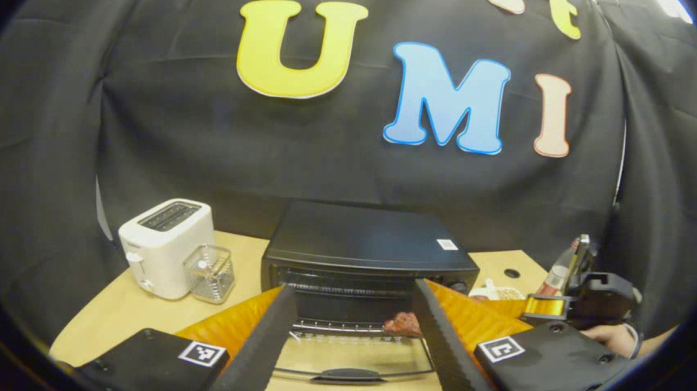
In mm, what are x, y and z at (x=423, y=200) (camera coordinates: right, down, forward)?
(217, 20, 731)

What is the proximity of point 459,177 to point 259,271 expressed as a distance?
61.4cm

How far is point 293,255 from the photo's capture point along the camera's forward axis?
1.241 ft

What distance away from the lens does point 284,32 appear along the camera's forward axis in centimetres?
54.7

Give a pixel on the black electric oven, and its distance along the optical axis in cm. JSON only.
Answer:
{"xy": [363, 248], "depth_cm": 42.3}

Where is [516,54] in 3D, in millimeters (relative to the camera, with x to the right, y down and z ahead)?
(538, -487, 581)

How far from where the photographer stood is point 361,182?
0.712 metres

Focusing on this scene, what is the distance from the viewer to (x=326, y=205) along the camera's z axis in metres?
0.584

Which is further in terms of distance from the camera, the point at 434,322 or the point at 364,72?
the point at 364,72

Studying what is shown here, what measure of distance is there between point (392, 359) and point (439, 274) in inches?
7.94

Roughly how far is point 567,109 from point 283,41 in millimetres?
953

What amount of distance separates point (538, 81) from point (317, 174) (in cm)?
78.9

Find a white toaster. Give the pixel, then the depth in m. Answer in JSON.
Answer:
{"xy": [166, 246], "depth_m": 0.385}

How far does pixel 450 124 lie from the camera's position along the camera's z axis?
2.150ft

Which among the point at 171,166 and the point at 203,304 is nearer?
the point at 203,304

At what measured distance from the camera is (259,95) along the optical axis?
1.978ft

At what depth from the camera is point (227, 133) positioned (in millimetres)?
634

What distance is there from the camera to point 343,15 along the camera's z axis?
0.535m

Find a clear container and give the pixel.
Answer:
(210,272)

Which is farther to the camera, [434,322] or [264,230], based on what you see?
[264,230]
